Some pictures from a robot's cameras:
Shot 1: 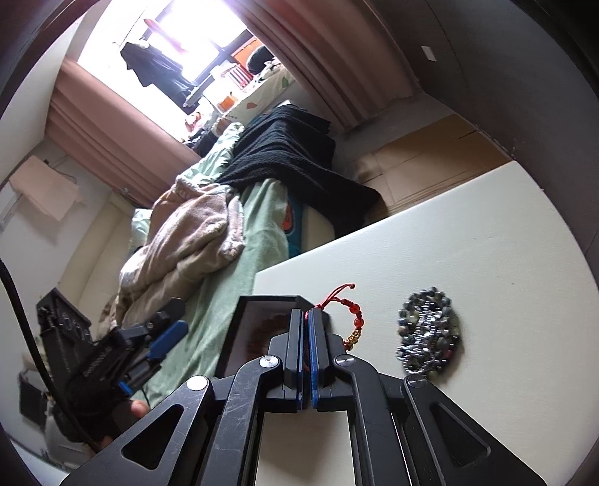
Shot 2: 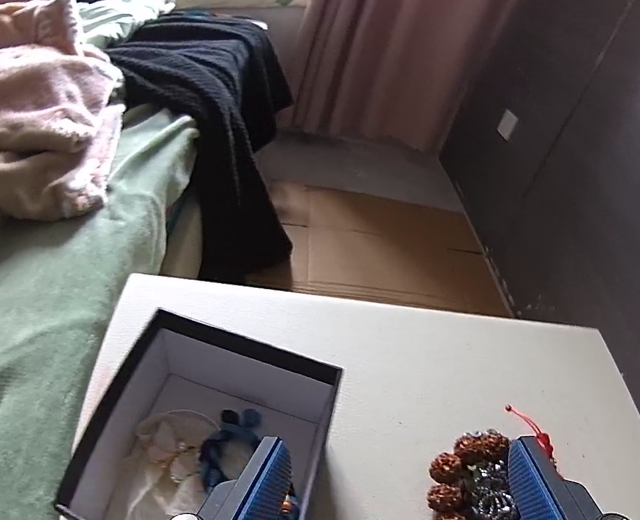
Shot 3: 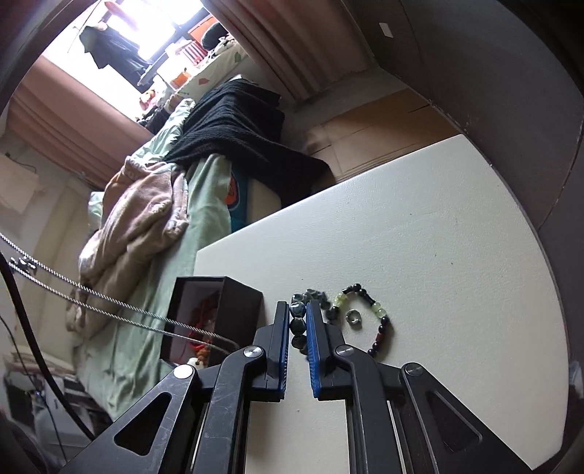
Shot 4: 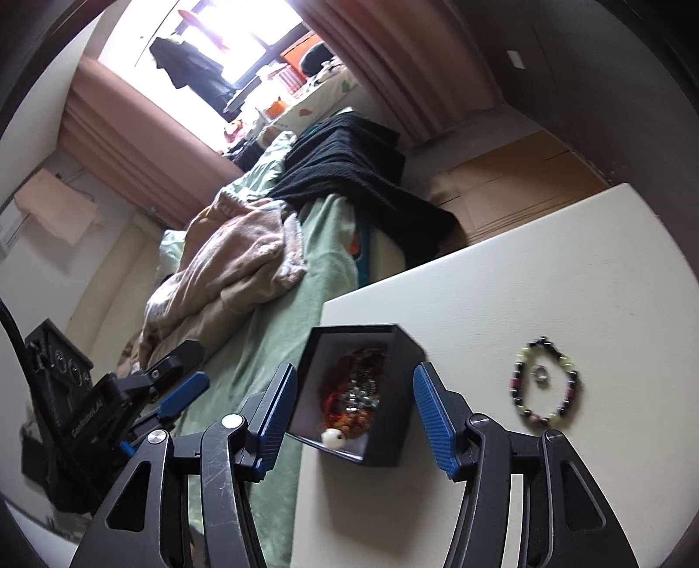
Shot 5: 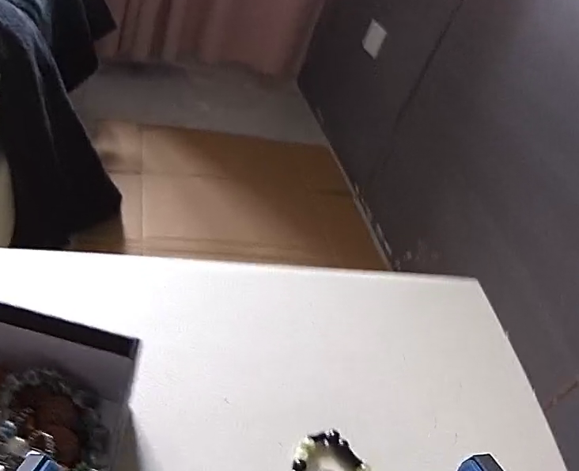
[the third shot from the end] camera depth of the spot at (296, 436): 16 cm
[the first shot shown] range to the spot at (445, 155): 79 cm
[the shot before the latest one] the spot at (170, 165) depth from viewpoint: 140 cm
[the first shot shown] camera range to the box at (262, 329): 28 cm
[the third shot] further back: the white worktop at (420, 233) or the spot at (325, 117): the spot at (325, 117)
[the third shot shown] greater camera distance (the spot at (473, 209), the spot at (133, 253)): the spot at (133, 253)
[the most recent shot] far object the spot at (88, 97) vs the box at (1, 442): the spot at (88, 97)
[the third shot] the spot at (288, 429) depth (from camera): 17 cm
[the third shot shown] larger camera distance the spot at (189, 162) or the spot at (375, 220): the spot at (189, 162)
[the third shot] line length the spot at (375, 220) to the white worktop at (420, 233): 5 cm
